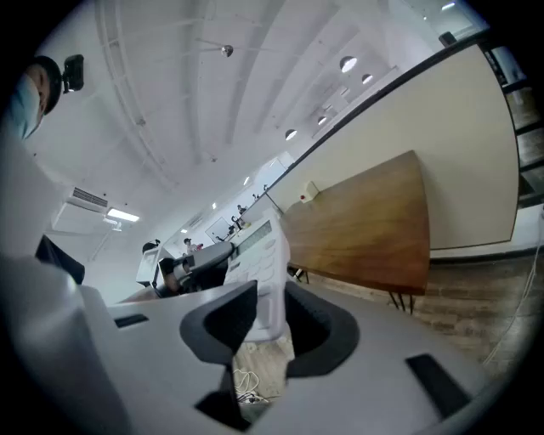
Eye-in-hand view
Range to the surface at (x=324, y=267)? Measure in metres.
approximately 0.31 m
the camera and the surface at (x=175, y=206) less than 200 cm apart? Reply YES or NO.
NO
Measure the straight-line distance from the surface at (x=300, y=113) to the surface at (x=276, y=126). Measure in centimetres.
approximately 117 cm
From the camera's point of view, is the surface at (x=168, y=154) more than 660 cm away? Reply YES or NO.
NO
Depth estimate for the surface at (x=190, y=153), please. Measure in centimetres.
approximately 334 cm
